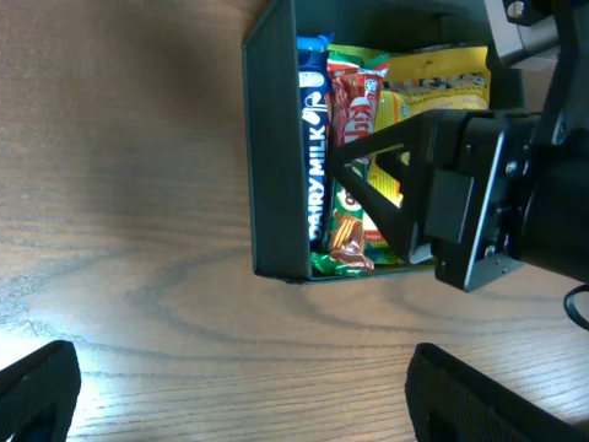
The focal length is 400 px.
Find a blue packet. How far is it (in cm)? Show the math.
Pixel: (312, 44)
Edges: (314, 37), (314, 249)
Span in pixels = 249 - 37 = 212 px
True span ~ 14.7 cm
Depth = focal length * true span / span in pixels = 400 * 14.7 / 212 = 27.7 cm
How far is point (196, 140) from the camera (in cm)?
29.7
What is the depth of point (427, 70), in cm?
31.0
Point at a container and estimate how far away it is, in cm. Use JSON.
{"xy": [390, 25], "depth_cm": 28.8}
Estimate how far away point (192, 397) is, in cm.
28.3
